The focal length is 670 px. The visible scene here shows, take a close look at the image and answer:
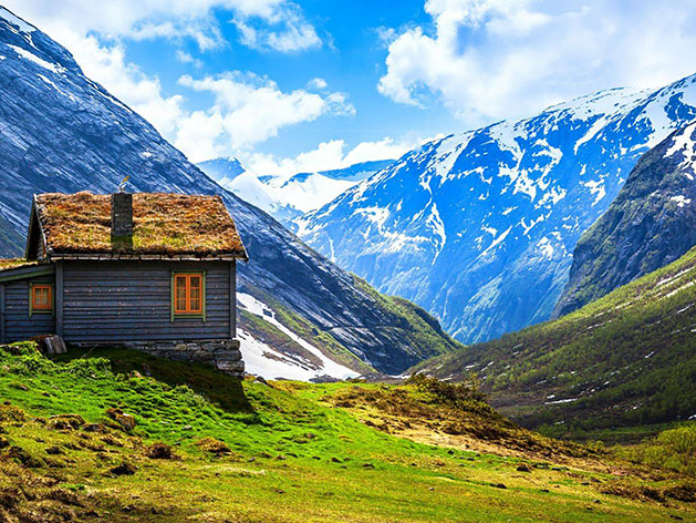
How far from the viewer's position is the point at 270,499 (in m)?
18.2

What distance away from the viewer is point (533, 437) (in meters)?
42.8

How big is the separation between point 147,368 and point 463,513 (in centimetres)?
1791

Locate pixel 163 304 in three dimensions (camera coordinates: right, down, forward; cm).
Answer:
(-1023, 236, 3664)

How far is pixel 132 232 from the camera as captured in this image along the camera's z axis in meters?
37.2

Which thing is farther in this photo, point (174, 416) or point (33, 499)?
point (174, 416)

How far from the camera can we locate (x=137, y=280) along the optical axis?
36235mm

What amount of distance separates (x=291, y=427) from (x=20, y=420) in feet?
44.3

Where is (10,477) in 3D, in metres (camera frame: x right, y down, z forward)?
(-7.69, 4.91, 14.90)

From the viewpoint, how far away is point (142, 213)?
1570 inches

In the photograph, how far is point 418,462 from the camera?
2907 cm

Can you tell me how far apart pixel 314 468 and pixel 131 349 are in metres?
15.3

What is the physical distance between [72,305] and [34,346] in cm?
425

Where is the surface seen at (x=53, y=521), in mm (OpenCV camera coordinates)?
(-6025, 5314, 13448)

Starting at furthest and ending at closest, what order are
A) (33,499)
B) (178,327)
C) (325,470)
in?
1. (178,327)
2. (325,470)
3. (33,499)

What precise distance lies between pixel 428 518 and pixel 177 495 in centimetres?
686

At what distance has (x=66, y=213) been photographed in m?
37.9

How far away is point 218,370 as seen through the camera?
37445 millimetres

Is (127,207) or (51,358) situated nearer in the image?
(51,358)

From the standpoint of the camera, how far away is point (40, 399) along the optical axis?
24.0 metres

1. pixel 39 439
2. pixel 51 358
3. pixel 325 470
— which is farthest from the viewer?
pixel 51 358

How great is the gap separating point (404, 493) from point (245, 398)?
1374 centimetres

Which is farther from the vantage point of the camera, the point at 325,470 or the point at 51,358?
the point at 51,358
